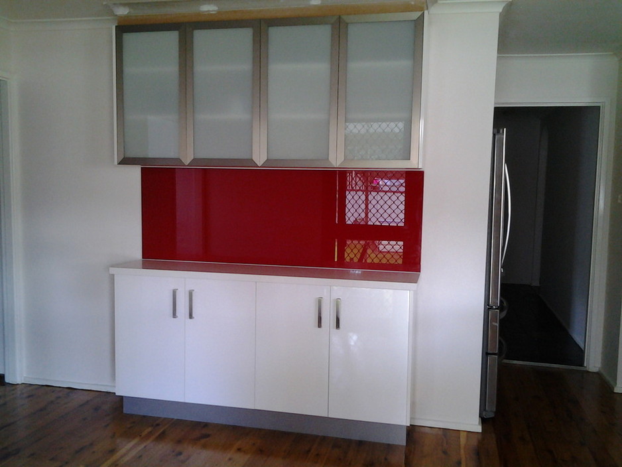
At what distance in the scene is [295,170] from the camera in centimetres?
323

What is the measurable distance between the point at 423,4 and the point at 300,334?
74.8 inches

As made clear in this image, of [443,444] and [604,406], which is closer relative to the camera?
[443,444]

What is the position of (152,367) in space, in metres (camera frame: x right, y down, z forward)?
(-0.95, 0.80, 3.13)

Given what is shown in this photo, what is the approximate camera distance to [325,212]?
3.22 m

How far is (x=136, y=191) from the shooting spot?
3430mm

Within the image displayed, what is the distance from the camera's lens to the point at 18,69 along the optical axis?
3.53 m

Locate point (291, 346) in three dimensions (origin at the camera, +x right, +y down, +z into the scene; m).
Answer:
(-0.11, 0.64, 2.93)

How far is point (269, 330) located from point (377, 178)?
3.63 feet

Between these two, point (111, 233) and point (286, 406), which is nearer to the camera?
point (286, 406)

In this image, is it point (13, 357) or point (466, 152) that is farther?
point (13, 357)

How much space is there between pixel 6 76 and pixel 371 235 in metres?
2.63

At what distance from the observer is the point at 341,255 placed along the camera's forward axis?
322 centimetres

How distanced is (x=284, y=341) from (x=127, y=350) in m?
0.99

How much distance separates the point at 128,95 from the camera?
3123 millimetres

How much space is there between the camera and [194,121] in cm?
305

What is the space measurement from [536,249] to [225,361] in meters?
5.94

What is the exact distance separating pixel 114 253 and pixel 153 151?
2.68 feet

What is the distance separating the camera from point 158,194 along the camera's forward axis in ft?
11.2

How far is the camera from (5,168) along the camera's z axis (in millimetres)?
3535

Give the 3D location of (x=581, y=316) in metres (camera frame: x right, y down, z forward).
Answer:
(2.45, 0.75, 4.71)
